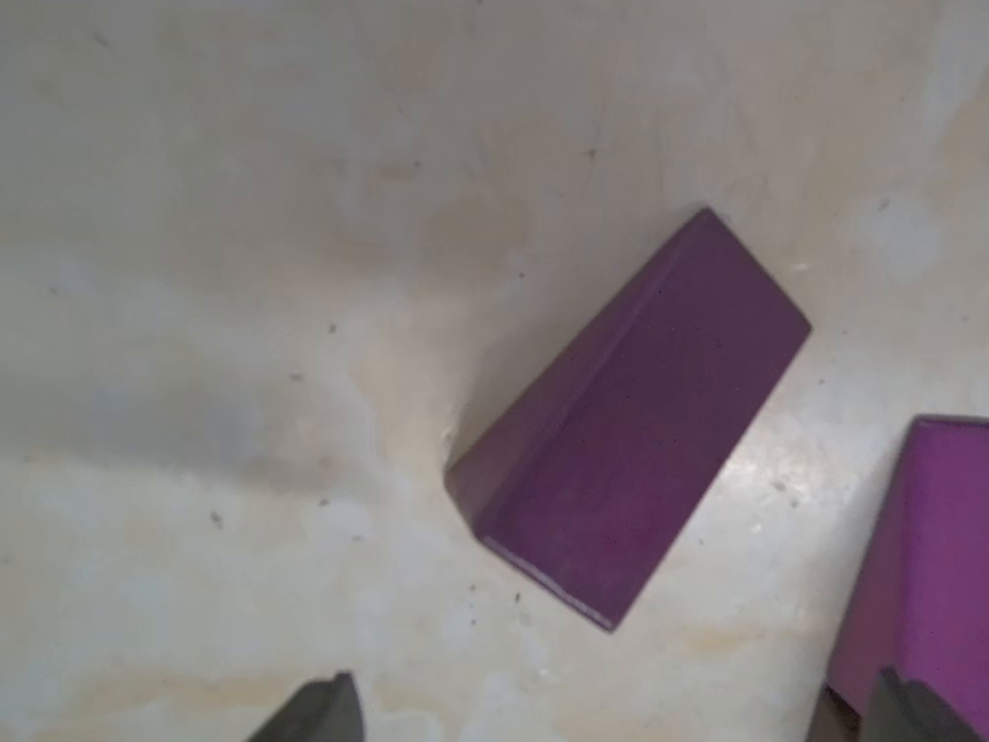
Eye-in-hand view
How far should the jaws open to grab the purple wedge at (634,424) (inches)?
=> 1.2 inches
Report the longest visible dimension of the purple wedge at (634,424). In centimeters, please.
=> 5.7 centimeters
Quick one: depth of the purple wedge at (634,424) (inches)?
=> 4.0 inches
